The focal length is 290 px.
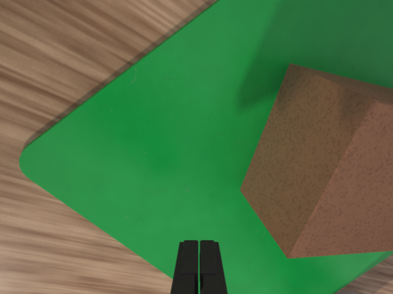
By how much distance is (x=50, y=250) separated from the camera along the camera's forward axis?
0.198 m

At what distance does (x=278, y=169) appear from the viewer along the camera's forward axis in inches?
7.08

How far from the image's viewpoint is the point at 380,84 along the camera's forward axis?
0.691 feet

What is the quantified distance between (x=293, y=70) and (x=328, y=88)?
0.031 m

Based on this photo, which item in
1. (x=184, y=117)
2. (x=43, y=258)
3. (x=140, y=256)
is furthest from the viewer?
(x=140, y=256)

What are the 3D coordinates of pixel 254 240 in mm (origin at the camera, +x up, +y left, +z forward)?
(-82, -51, 255)

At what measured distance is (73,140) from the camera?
0.162 metres

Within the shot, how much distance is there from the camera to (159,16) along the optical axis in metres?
0.147

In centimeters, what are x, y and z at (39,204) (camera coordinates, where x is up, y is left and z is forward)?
(-3.5, 9.6, 17.8)

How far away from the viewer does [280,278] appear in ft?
0.979

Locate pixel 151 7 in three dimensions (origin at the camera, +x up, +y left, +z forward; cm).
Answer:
(6.9, 2.2, 14.4)

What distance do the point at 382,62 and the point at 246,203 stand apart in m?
0.139

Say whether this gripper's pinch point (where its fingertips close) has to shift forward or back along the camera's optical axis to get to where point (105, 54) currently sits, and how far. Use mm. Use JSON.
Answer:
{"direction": "back", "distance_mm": 23}

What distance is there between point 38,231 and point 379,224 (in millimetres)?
212

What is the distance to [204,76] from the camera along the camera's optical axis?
16.7 centimetres

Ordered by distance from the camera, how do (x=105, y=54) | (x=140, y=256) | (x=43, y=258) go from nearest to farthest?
1. (x=105, y=54)
2. (x=43, y=258)
3. (x=140, y=256)

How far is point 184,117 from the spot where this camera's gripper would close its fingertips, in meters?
0.082

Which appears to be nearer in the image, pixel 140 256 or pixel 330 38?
pixel 330 38

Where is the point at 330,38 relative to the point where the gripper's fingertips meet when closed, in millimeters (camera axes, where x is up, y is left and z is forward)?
(130, -81, 8)

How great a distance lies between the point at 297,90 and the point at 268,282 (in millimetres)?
211

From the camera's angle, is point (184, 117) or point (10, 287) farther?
point (10, 287)

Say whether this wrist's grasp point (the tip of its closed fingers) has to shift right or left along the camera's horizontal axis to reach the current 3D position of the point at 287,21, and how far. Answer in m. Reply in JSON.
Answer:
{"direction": "right", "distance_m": 0.050}

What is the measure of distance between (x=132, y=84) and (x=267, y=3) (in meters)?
0.084

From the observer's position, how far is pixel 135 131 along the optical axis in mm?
171

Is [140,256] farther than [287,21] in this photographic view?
Yes

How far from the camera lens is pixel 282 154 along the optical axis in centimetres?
17.7

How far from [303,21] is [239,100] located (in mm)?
58
